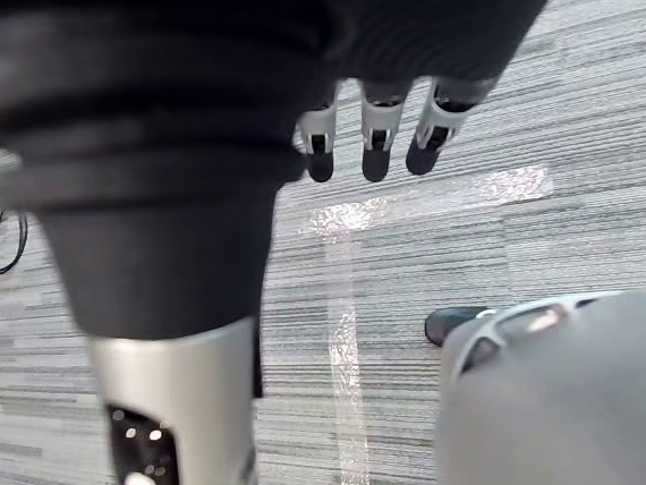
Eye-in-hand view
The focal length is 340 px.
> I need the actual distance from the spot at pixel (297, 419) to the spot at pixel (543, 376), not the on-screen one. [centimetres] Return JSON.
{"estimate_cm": 45.6}
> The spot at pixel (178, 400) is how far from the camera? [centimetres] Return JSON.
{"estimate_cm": 5.4}
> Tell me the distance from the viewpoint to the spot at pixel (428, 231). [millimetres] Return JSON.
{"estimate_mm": 509}
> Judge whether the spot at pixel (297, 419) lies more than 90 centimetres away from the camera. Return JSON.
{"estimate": false}
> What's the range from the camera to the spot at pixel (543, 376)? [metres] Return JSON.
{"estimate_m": 0.156}
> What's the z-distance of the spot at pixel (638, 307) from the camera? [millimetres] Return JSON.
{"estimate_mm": 158}
